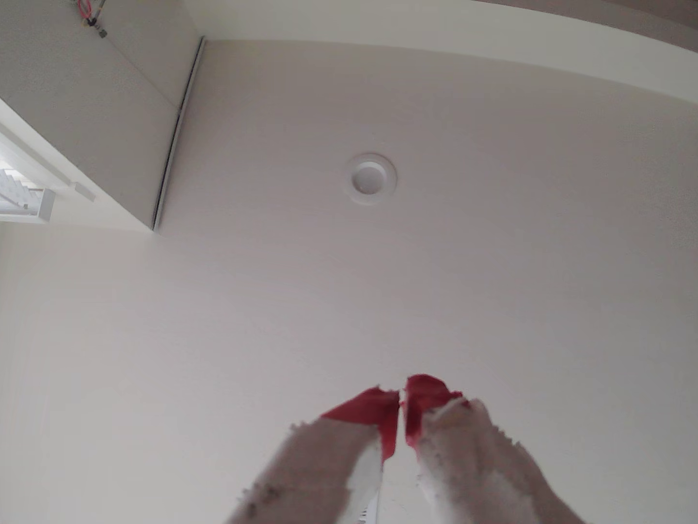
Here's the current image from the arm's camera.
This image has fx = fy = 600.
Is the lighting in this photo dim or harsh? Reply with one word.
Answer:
Dim
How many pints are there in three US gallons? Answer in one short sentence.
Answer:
There are 24 pints in three US gallons.
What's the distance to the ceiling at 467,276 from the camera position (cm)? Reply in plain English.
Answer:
Looks like 96.6 cm.
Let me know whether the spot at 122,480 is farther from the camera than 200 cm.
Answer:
Nope
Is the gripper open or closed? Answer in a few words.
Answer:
Closed or nearly closed
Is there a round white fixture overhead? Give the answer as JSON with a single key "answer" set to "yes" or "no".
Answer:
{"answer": "yes"}
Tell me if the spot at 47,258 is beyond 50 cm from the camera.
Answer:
Yep
